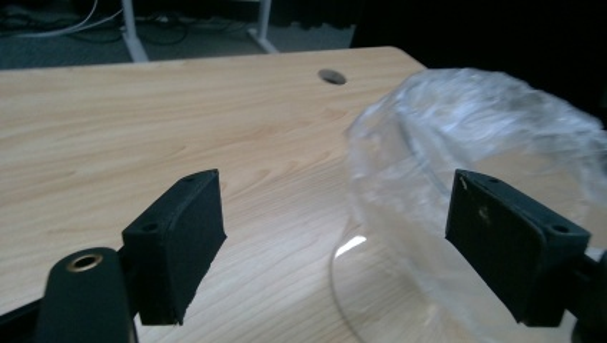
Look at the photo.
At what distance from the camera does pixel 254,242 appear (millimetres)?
272

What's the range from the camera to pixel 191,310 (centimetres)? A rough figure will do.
22

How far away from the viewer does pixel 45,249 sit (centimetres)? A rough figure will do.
23

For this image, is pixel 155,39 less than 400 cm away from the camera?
Yes.

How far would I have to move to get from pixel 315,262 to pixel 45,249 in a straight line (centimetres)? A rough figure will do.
21

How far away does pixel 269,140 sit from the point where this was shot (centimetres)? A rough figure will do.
37

